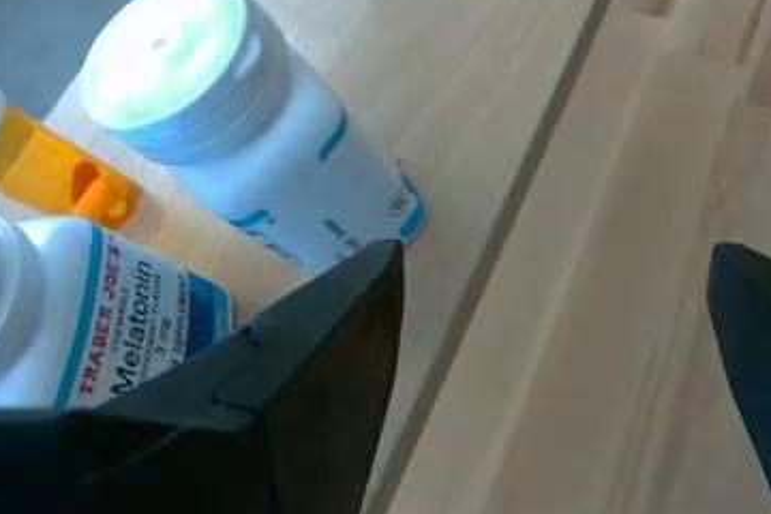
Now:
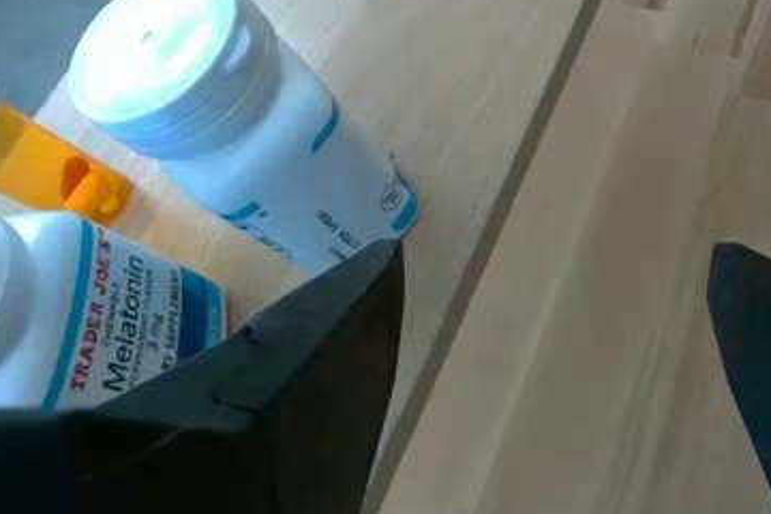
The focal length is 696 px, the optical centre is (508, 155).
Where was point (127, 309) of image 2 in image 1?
[135, 314]
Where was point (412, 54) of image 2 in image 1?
[419, 61]
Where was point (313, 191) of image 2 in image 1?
[321, 198]
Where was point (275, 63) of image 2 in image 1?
[285, 70]
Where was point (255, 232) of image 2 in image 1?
[263, 238]
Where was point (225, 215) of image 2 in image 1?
[234, 221]
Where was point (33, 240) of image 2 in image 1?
[43, 246]
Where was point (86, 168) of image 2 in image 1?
[95, 172]
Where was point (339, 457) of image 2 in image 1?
on the gripper
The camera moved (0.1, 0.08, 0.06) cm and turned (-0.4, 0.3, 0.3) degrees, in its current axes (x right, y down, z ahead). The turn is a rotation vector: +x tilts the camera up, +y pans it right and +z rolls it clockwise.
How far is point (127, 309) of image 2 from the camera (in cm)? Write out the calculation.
In image 1: (135, 314)
Lens distortion: small
Without the rotation = (135, 314) rotated by (0.4, -0.3, -0.3) degrees = (132, 311)
Disparity in x = 132 − 127 = 5 px, too small to triangulate
Depth ≈ 15.9 cm
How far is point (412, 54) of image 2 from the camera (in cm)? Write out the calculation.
In image 1: (419, 61)
Lens distortion: small
Without the rotation = (419, 61) rotated by (0.4, -0.3, -0.3) degrees = (415, 56)
Disparity in x = 415 − 412 = 3 px, too small to triangulate
Depth ≈ 22.6 cm
